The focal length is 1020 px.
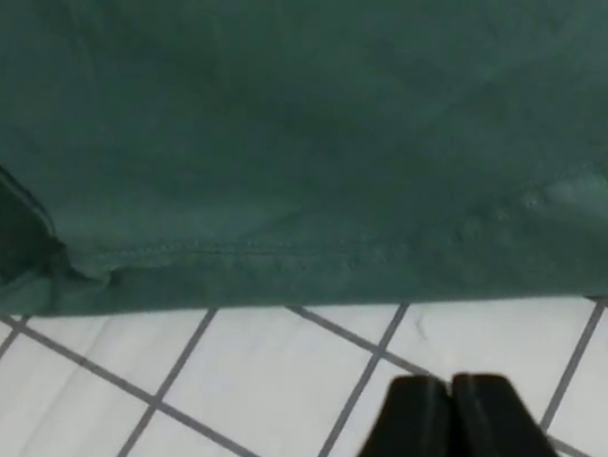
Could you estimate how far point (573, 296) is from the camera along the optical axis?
0.920ft

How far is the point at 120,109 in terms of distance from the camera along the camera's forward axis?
32.1 centimetres

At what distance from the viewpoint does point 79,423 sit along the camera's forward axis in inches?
11.70

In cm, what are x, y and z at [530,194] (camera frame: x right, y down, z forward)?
(6.4, -1.0, 28.8)

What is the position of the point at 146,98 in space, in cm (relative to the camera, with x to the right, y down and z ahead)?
(-4.8, -4.0, 32.1)

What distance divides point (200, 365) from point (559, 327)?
10.1 centimetres

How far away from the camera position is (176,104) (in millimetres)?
318

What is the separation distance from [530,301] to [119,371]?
11.8 cm

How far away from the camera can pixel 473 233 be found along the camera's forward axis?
28.7 cm

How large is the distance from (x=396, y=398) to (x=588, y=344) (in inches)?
7.14

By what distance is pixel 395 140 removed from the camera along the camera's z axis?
0.989 feet

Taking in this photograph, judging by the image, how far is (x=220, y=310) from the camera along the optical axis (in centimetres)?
30.1

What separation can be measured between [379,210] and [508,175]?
0.039m

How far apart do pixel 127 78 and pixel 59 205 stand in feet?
0.151

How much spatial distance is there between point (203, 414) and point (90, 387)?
1.34 inches

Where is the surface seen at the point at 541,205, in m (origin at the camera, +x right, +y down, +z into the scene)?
(0.067, -0.006, 0.286)

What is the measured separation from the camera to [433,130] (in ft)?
0.986

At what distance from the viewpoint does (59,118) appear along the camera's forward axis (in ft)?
1.064
